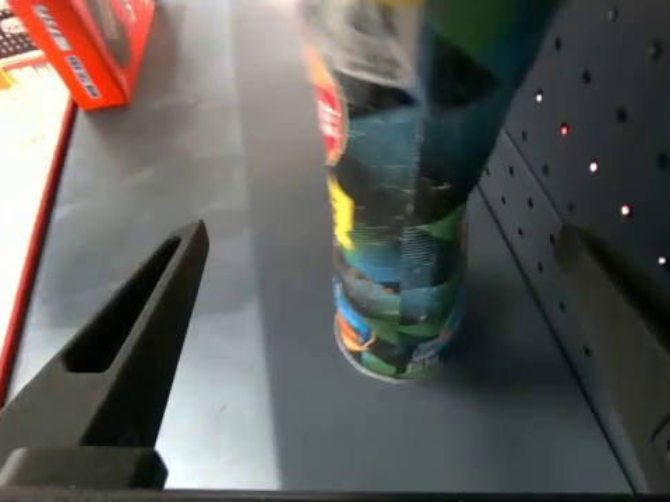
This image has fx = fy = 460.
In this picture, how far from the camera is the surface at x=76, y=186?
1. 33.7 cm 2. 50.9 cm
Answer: 1
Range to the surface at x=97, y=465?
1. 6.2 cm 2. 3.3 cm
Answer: 1
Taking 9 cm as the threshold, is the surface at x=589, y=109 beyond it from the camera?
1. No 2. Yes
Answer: 2
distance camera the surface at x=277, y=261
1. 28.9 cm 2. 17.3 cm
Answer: 1
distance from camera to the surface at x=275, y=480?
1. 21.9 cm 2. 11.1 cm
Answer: 1
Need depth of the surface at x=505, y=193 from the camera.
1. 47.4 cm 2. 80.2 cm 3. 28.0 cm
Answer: 3
